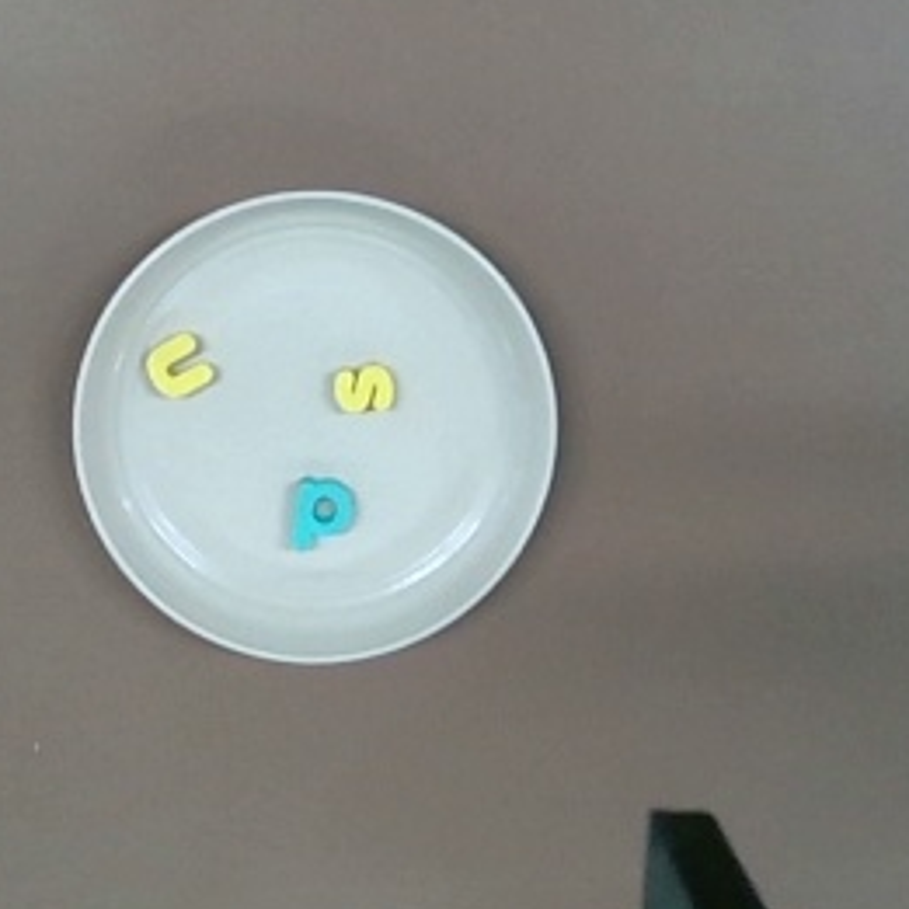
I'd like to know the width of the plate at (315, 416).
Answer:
About 0.20 meters, judging by the image.
